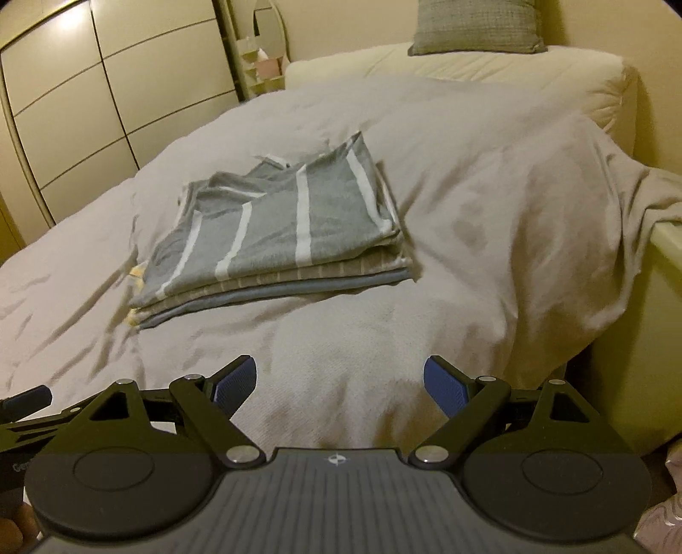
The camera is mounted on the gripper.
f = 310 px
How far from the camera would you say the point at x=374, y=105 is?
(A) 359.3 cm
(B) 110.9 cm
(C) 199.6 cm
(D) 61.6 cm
D
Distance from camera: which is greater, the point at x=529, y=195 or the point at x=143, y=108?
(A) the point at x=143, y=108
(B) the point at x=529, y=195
A
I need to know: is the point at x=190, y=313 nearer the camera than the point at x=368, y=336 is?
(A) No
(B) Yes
A
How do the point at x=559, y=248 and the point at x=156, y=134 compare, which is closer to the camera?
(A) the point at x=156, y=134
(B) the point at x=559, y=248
B
